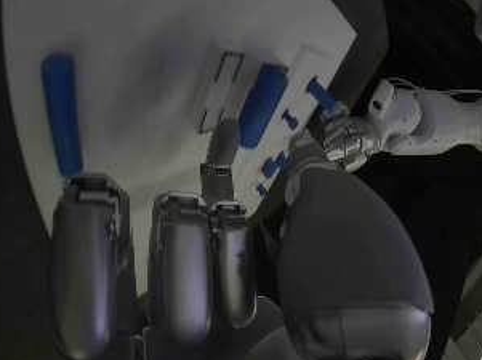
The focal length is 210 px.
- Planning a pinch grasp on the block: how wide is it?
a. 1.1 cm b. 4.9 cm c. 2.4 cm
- c
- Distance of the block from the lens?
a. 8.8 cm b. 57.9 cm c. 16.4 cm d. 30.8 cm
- c
